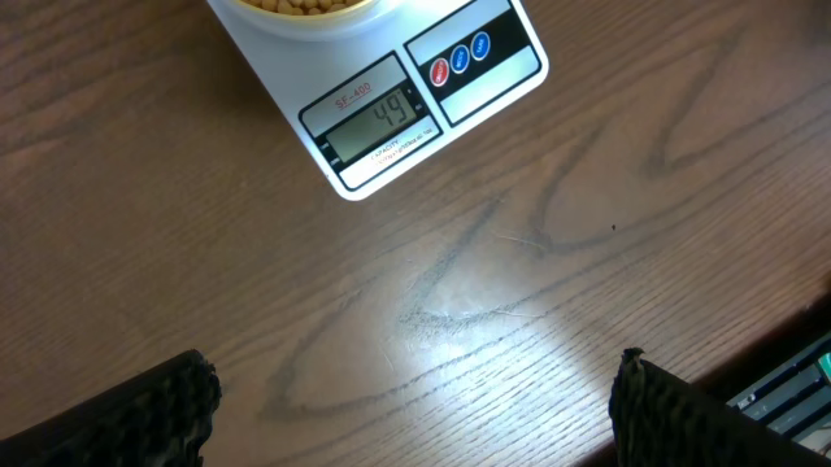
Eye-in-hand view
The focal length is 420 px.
Q1. What is the remaining forward travel for the fingers to reach the display at (384,117) in inches?
A1. 7.2 inches

Q2. In the gripper's own coordinates, how far up or down is the display at (384,117) from its approach axis in inches?
A2. up by 1.0 inches

Q3. Which direction, left or right, aligns the end effector with the display at (384,117)?
A3. left

